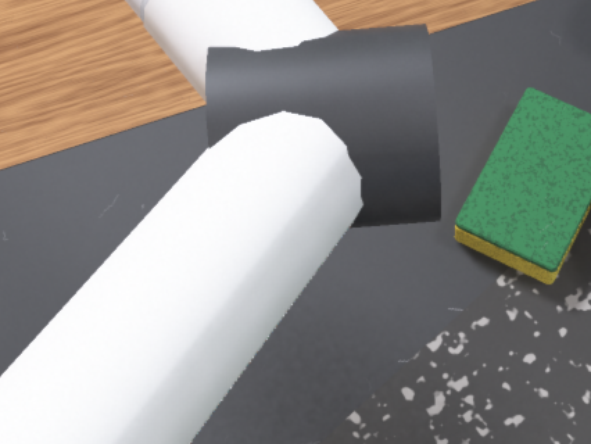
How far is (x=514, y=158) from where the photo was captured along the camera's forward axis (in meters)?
0.719

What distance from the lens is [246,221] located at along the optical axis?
37.1cm

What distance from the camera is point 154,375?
33.7cm

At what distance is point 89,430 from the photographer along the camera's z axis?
322 mm

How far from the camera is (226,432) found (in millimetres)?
708

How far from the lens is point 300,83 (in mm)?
405

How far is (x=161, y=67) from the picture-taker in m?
1.631

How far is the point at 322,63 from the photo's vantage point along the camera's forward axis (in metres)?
0.407

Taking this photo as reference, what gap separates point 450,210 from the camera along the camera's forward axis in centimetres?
74.2
